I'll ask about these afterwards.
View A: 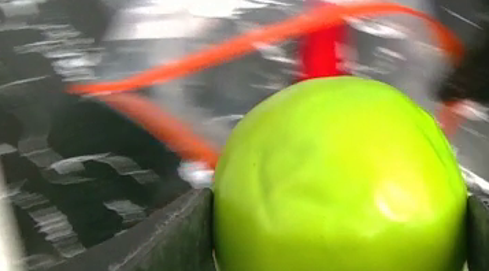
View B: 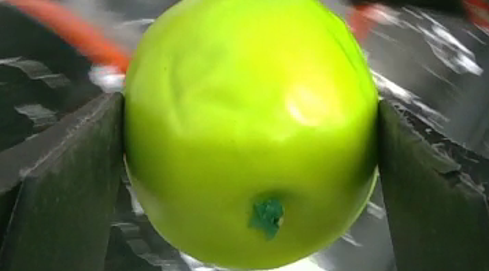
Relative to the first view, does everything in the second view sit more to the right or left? left
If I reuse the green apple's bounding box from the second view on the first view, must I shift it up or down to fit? down
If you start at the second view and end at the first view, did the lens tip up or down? up
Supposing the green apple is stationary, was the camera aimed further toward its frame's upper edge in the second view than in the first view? no
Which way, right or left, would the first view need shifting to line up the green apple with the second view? left
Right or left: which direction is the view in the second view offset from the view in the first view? right
